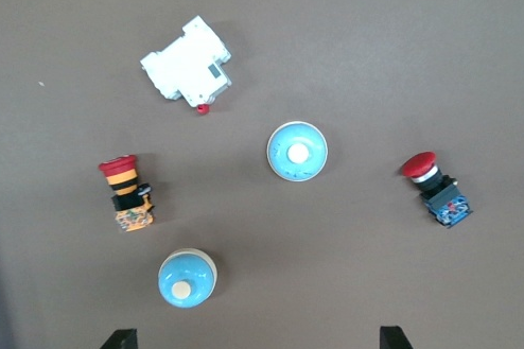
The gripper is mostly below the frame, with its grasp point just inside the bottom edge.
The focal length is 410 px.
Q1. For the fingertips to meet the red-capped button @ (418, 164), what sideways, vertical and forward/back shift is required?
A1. Right: 151 millimeters, up: 50 millimeters and forward: 267 millimeters.

